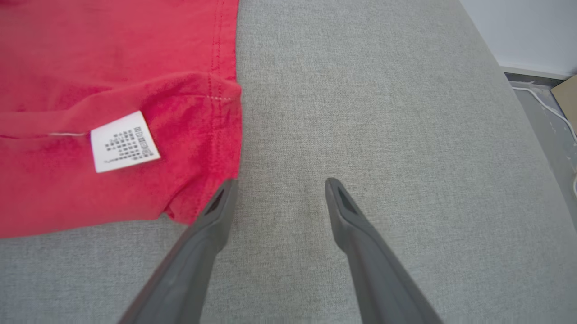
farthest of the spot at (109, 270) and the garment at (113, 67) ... the garment at (113, 67)
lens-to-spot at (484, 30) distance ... 56.4 cm
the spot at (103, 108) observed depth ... 10.8 cm
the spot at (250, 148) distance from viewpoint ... 14.8 cm
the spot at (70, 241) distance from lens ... 11.9 cm
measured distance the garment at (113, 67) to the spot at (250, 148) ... 11.0 cm
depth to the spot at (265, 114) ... 15.8 cm
